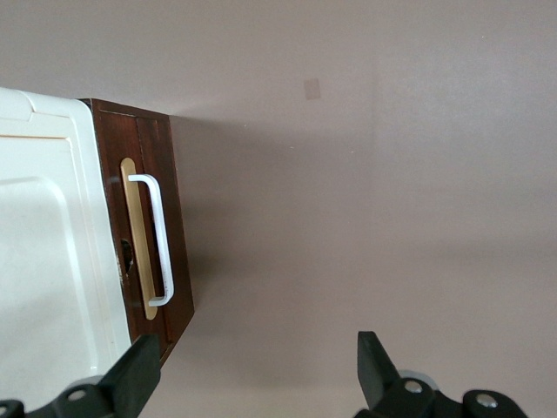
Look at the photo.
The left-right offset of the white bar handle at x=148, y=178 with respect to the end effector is 14.6 centimetres left.
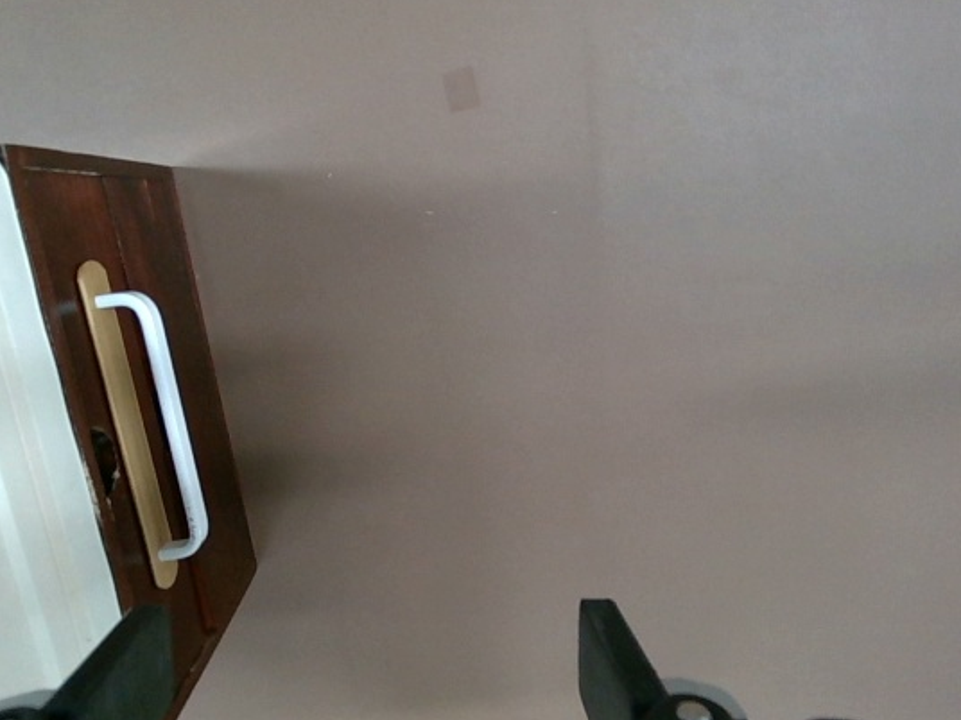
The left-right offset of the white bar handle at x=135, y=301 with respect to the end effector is 15.3 centimetres left.
